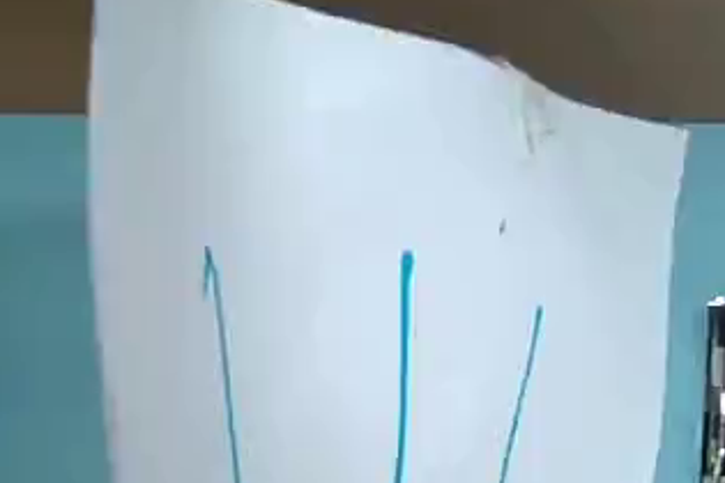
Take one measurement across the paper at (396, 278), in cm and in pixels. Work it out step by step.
Real size: about 19.8 cm
Edge pixels: (96, 282), (669, 275)
Apparent size = sqrt((669 - 96)^2 + (282 - 275)^2) = 573 px
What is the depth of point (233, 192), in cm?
22.9
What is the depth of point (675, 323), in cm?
31.8
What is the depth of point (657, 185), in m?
0.310
